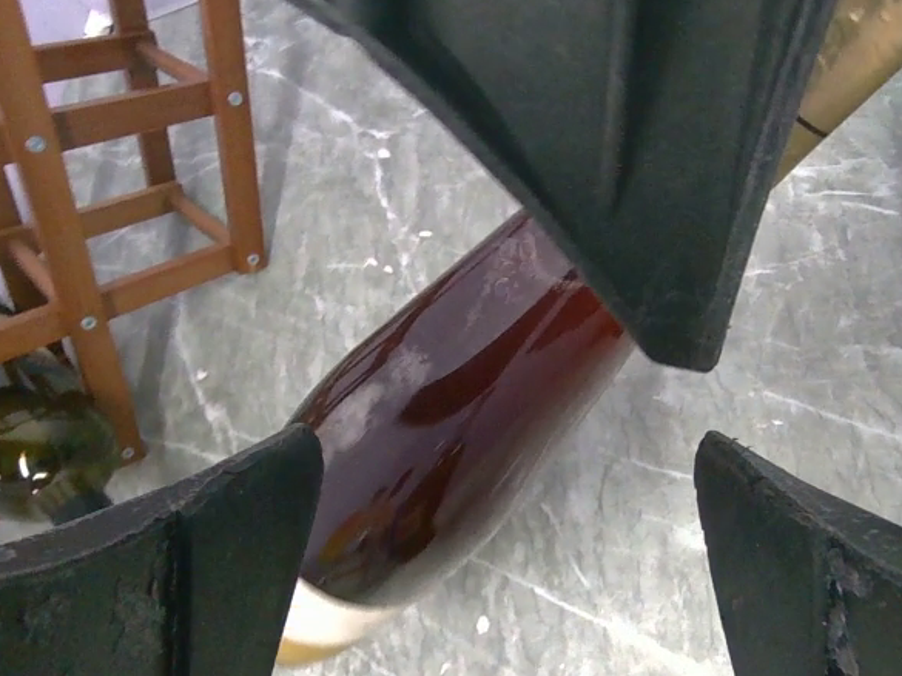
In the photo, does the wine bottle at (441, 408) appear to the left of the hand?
yes
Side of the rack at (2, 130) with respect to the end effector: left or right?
left
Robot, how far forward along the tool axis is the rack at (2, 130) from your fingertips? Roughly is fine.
21 cm
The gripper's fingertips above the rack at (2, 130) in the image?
no
